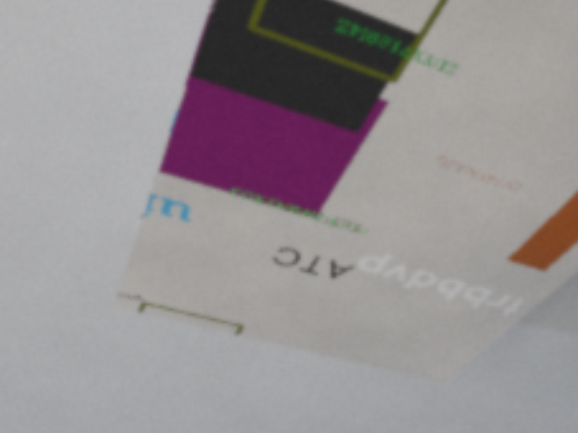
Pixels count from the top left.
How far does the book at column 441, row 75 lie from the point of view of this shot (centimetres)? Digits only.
16.6
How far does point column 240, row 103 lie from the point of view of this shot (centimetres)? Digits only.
18.2
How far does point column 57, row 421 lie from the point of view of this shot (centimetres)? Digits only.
44.4
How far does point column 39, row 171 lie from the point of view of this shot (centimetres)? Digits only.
26.7
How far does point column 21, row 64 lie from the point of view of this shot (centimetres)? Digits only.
22.9
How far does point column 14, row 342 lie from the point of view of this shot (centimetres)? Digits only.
37.1
